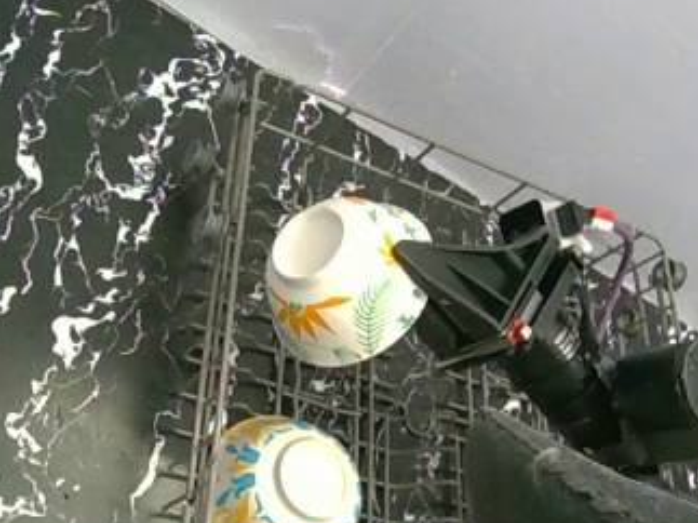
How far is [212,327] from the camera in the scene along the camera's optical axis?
0.638m

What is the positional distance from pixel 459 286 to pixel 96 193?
0.965ft

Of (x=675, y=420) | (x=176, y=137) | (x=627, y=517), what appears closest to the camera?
(x=627, y=517)

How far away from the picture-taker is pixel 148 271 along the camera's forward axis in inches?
25.20

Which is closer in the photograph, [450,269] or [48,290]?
[450,269]

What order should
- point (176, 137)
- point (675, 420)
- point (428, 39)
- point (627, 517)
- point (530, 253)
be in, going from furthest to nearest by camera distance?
point (428, 39), point (176, 137), point (530, 253), point (675, 420), point (627, 517)

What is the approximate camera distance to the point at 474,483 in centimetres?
14.4

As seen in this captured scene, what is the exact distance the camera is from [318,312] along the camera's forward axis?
0.531 meters

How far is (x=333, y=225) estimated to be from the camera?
0.540m

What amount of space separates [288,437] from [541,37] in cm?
41.9

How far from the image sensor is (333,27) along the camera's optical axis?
0.795 m

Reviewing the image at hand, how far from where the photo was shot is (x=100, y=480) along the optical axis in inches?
21.41

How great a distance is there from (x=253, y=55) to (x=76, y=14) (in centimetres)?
17.2

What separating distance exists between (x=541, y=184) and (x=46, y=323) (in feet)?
1.703

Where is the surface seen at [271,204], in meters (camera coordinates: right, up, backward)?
(-0.069, 0.049, -0.739)

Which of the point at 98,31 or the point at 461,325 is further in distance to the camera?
the point at 98,31

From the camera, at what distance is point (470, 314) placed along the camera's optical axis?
20.80 inches

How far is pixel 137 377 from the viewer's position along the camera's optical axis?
0.593m

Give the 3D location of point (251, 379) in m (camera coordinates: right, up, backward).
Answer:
(-0.075, -0.090, -0.643)

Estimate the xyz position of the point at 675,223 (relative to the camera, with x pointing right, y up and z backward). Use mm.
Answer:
(317, 35, -889)

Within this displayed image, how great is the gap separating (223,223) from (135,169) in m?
0.084

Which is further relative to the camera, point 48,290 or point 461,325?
point 48,290

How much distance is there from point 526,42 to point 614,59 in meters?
0.075
